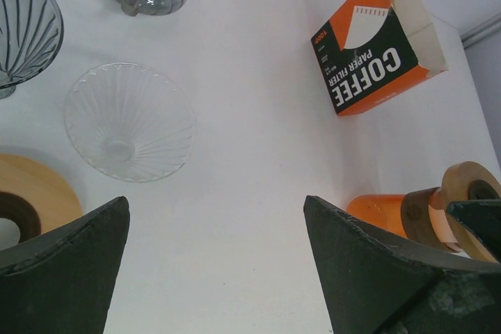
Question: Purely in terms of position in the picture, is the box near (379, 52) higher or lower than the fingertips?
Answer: higher

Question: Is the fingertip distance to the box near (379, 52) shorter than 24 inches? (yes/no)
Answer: yes

